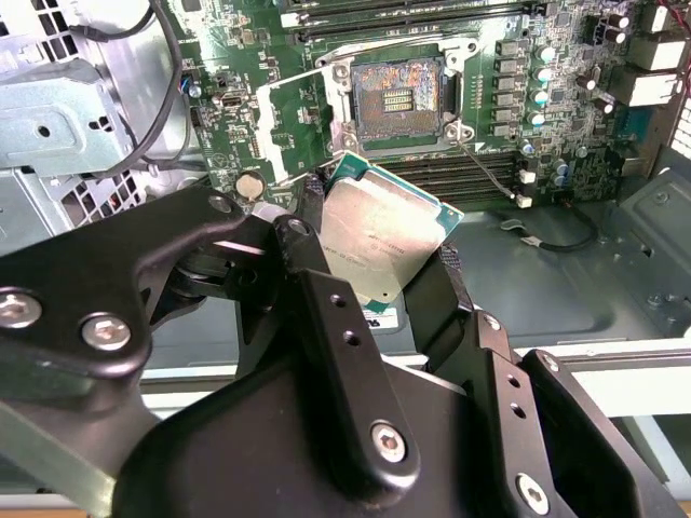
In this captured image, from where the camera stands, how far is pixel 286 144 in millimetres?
306

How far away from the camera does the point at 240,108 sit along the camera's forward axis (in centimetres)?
29.1

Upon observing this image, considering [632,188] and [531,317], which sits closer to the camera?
[531,317]

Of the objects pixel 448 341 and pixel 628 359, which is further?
pixel 628 359

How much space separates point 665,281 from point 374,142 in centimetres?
19.4

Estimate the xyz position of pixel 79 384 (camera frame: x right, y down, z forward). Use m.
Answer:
(-0.036, 0.018, 0.058)

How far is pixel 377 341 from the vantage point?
0.785ft

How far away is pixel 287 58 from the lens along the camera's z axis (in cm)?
27.2

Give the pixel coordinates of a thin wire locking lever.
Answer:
[487,171]

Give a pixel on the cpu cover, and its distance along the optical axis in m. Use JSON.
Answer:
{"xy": [294, 121], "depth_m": 0.296}

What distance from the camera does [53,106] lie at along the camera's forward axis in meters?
0.212

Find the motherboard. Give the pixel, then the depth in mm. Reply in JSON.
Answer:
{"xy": [518, 66], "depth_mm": 270}

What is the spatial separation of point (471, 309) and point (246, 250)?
0.217 feet

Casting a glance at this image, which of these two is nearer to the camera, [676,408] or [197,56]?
[676,408]

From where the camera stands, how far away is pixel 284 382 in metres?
0.073

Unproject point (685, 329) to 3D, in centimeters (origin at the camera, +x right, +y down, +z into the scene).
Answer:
(16.5, 3.5, 20.4)

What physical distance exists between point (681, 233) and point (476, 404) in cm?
21.5

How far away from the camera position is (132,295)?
0.071 meters

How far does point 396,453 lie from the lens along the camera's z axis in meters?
0.063

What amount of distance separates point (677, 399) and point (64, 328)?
273 millimetres
